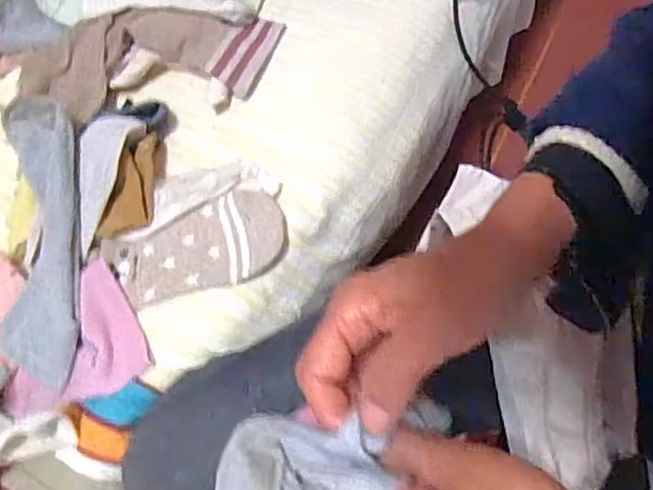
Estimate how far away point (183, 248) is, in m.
0.47
